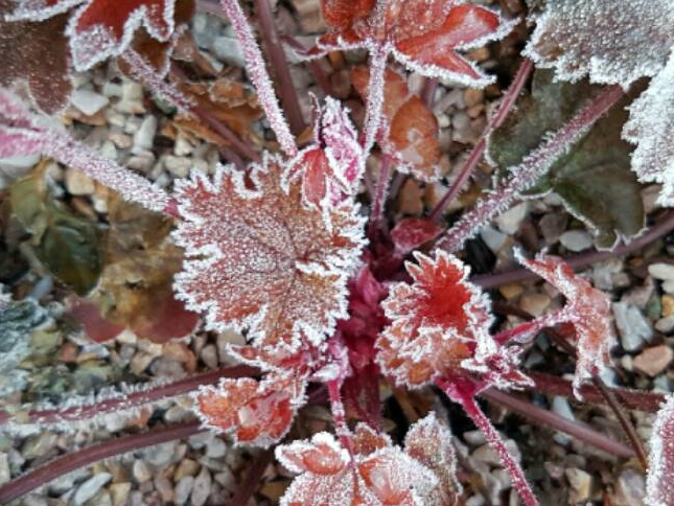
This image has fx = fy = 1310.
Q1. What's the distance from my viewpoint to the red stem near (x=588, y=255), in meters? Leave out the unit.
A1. 0.303

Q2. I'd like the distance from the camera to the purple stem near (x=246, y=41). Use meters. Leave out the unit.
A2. 0.253

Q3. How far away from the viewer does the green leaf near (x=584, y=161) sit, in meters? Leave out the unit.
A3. 0.287

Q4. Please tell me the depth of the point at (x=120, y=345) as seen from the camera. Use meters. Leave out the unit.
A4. 0.305

